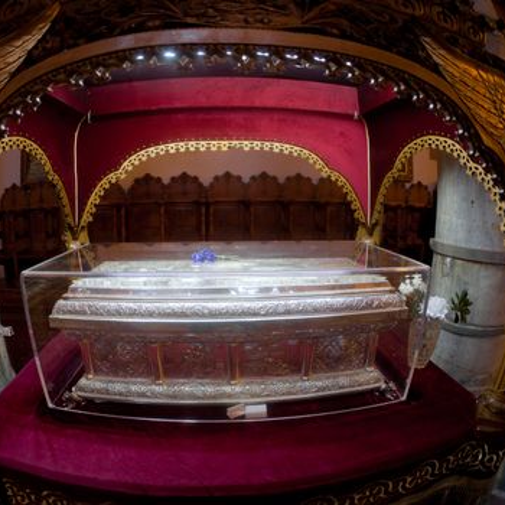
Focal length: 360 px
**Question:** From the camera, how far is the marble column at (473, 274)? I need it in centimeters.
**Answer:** 225.9

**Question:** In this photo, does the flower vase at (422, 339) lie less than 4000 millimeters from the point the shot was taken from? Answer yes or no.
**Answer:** Yes.

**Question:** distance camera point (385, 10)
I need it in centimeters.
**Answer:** 135.9

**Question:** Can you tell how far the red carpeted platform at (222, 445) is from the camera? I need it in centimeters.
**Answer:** 155.9

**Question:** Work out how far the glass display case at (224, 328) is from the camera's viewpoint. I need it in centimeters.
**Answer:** 163.6

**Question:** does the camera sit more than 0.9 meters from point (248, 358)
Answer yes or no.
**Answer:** Yes.

